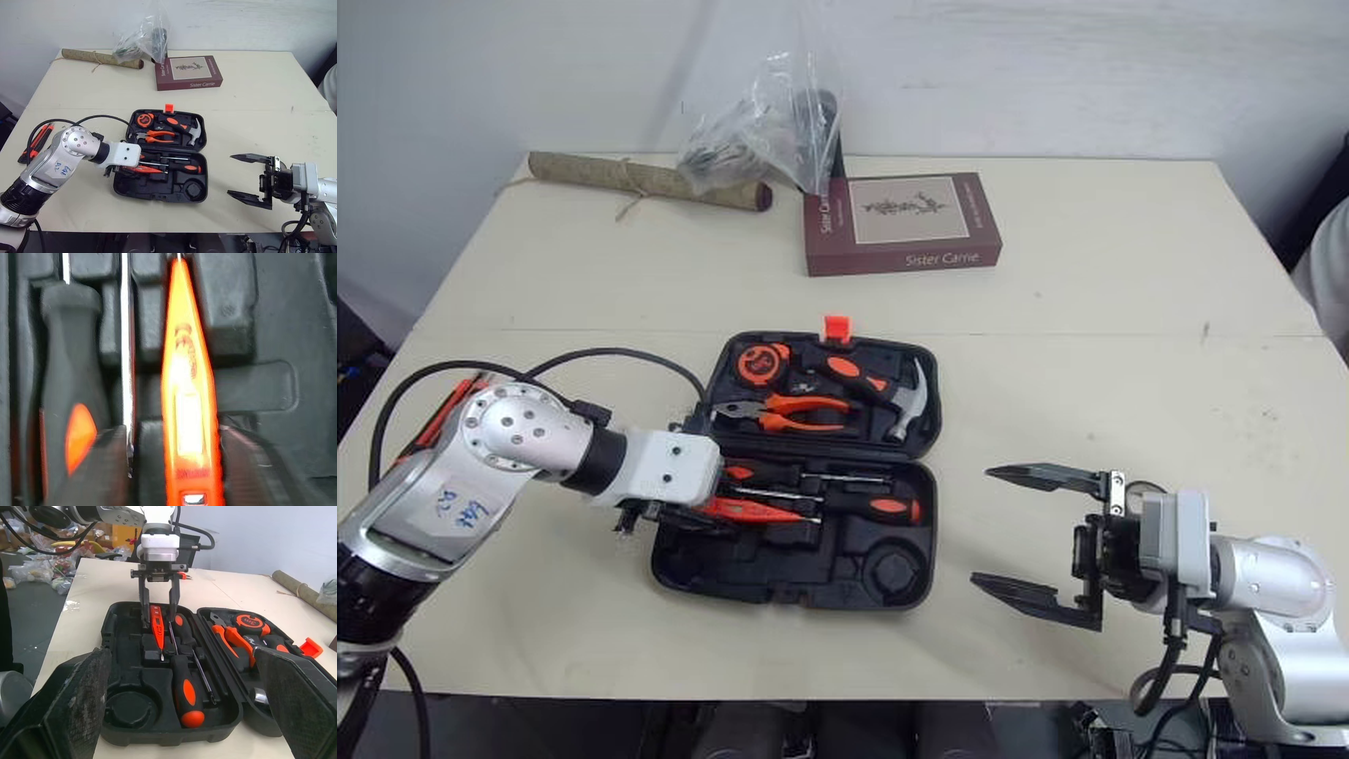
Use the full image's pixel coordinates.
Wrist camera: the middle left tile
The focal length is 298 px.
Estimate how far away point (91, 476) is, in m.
0.071
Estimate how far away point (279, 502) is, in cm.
6.2
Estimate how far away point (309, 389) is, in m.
0.115
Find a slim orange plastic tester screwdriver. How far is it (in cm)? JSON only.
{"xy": [190, 429], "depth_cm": 9.7}
